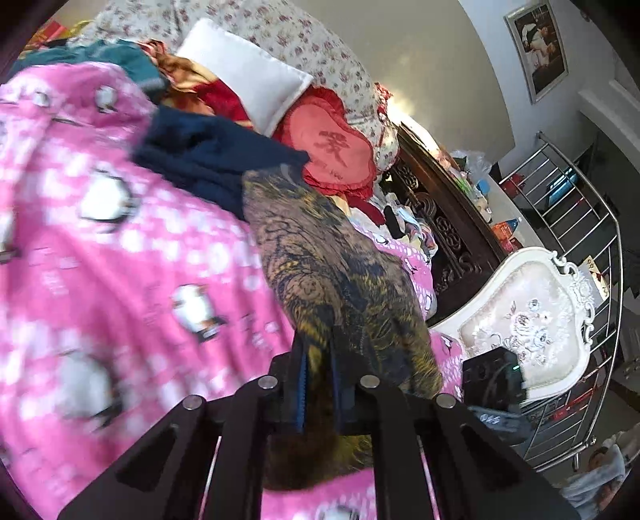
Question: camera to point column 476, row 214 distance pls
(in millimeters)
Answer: Roughly 828 millimeters

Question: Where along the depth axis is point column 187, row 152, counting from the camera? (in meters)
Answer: Roughly 0.253 meters

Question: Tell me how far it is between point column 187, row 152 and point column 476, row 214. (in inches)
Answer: Roughly 38.9 inches

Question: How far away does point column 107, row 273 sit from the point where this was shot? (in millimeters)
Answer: Roughly 122 millimeters

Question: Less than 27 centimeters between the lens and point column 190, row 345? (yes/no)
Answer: Yes

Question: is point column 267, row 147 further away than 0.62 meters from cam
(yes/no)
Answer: No

